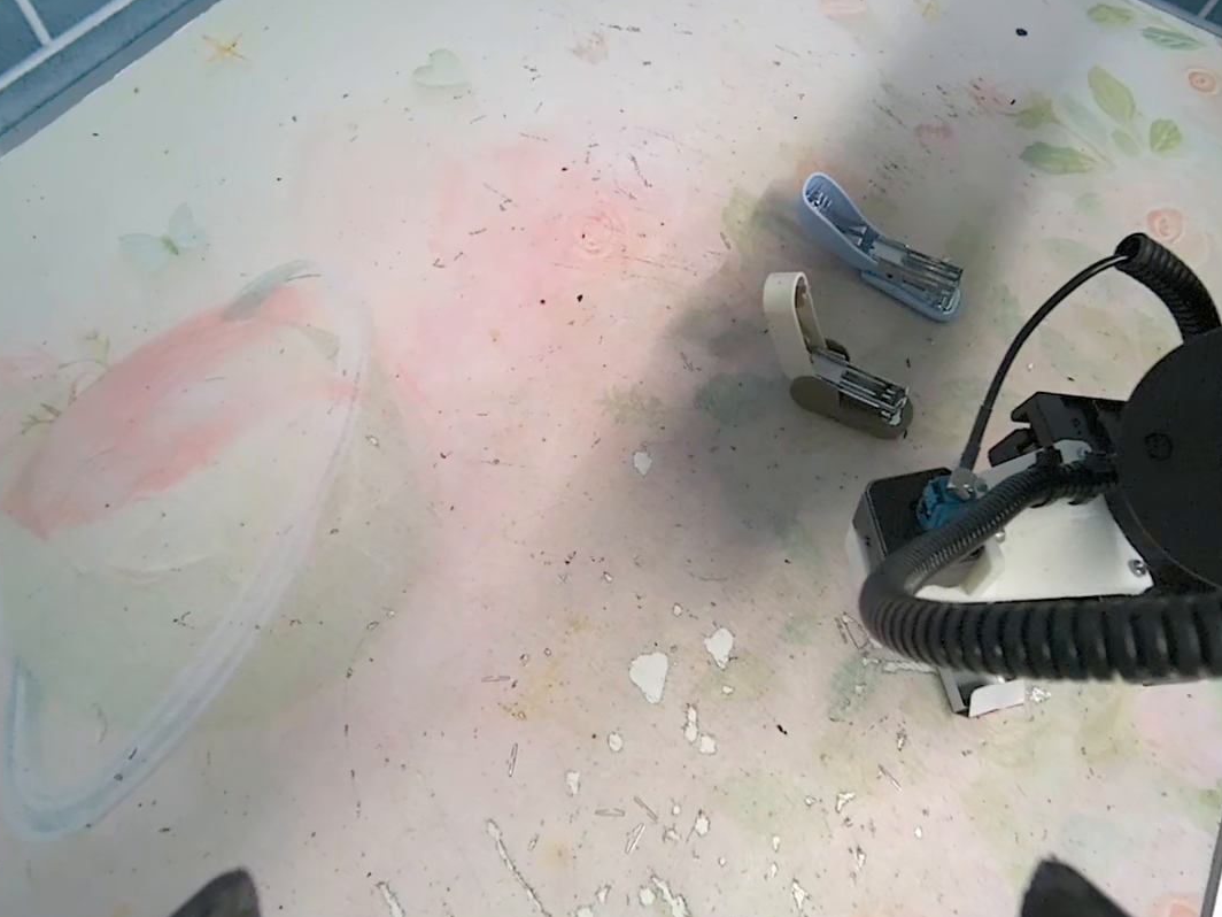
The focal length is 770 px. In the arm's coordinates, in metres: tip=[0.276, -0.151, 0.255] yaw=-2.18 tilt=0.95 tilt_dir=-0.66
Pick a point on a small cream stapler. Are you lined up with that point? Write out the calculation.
Small cream stapler: pixel (829, 369)
Spot straight below the gripper: (582, 897)
Offset right in the image ≈ 0.122 m
Offset up in the image ≈ 0.224 m
Image right, in the arm's axes = (cos(yaw), sin(yaw)) = (cos(-2.18), sin(-2.18)) = (-0.572, -0.820)
Image up, in the arm's axes = (-sin(yaw), cos(yaw)) = (0.820, -0.572)
Move = offset right × image right + offset up × image up = 0.122 × (-0.572, -0.820) + 0.224 × (0.820, -0.572) = (0.114, -0.228) m
Target = tip + move = (0.276, -0.151) + (0.114, -0.228) = (0.390, -0.379) m
Length of the move = √(0.114² + (-0.228)²) = 0.255 m
Lined up (within 0.02 m)? 0.255 ≥ 0.02, so no
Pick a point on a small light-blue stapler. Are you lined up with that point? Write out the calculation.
Small light-blue stapler: pixel (875, 254)
Spot straight below the gripper: (582, 897)
Offset right in the image ≈ 0.160 m
Offset up in the image ≈ 0.303 m
Image right, in the arm's axes = (cos(yaw), sin(yaw)) = (cos(-2.18), sin(-2.18)) = (-0.572, -0.820)
Image up, in the arm's axes = (-sin(yaw), cos(yaw)) = (0.820, -0.572)
Move = offset right × image right + offset up × image up = 0.160 × (-0.572, -0.820) + 0.303 × (0.820, -0.572) = (0.157, -0.305) m
Target = tip + move = (0.276, -0.151) + (0.157, -0.305) = (0.433, -0.456) m
Length of the move = √(0.157² + (-0.305)²) = 0.343 m
Lined up (within 0.02 m)? 0.343 ≥ 0.02, so no
